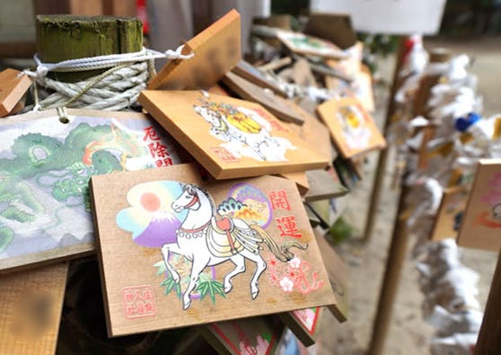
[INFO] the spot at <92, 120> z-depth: 0.546 metres.
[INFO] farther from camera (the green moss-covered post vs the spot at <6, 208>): The green moss-covered post.
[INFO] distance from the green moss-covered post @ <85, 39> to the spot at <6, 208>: 0.152 metres.
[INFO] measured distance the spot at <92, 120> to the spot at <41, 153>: 0.048 metres.
